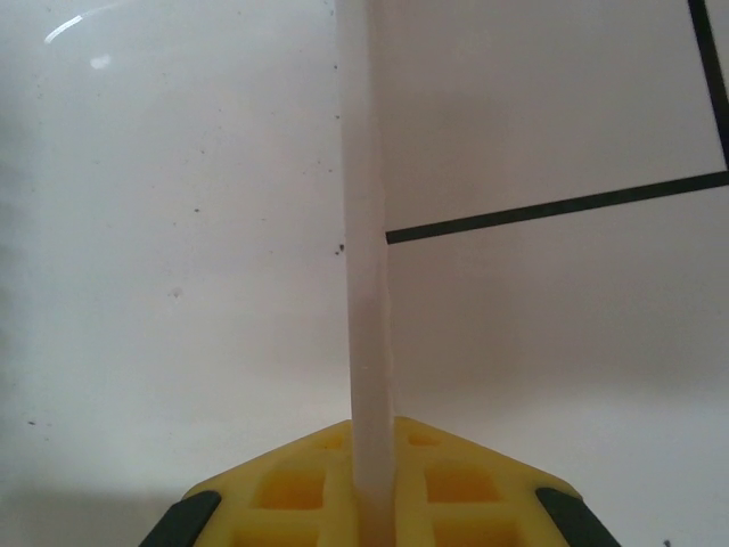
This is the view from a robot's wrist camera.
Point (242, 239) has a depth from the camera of 15.0 cm.
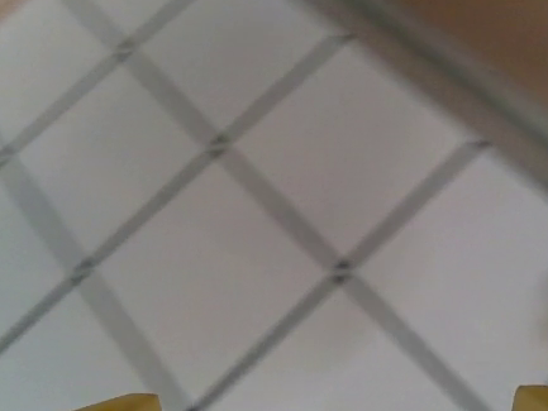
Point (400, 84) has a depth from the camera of 26.5 cm.
